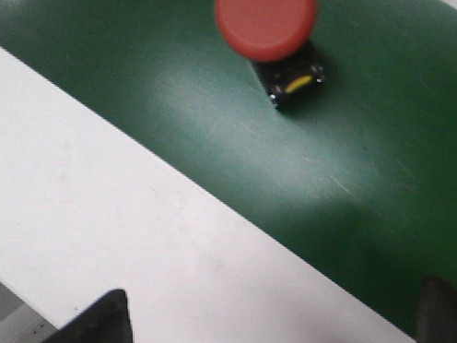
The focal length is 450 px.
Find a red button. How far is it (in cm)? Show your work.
Position in the image: (265, 21)
Endpoints: (216, 23), (313, 23)
Apparent size = 313 - 216 = 97 px
Real size ≈ 3.3 cm
Distance = focal length * real size / apparent size = 450 * 3.3 / 97 = 15.3 cm
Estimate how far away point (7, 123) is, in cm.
33.4
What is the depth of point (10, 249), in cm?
32.8
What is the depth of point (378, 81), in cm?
23.3
